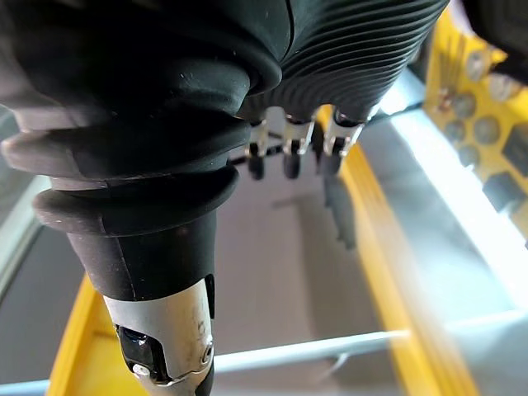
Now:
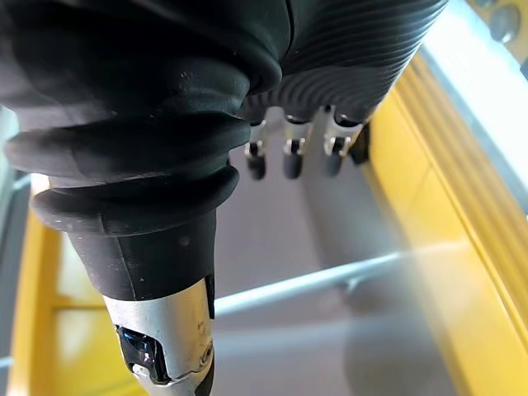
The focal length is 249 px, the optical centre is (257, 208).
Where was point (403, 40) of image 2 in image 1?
on the gripper
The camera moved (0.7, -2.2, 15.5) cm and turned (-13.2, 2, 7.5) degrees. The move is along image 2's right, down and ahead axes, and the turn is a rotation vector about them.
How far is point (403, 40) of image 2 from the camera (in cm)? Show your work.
Same point in image 1: it moves with the camera, so can't triangulate
Depth ≈ 8.6 cm
